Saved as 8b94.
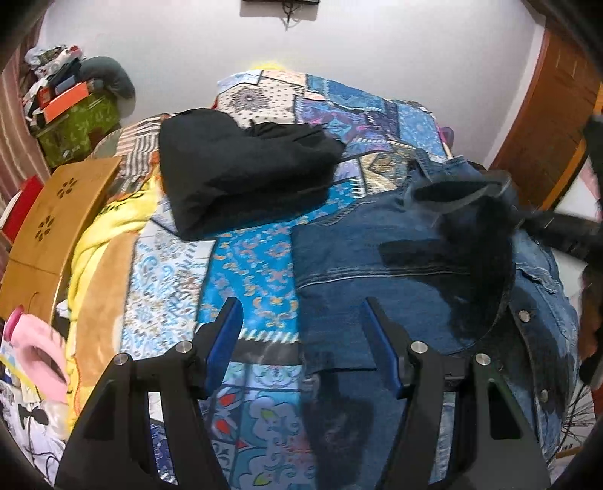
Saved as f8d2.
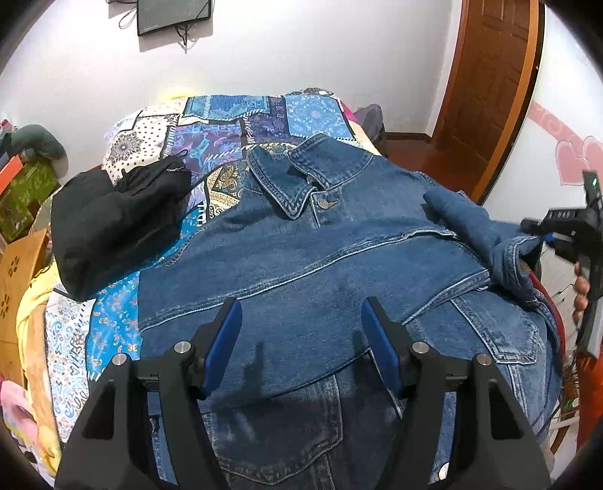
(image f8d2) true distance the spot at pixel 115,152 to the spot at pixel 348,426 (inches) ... 24.9
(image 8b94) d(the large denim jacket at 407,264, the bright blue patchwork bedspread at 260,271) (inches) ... 7.1
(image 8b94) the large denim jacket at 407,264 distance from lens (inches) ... 9.9
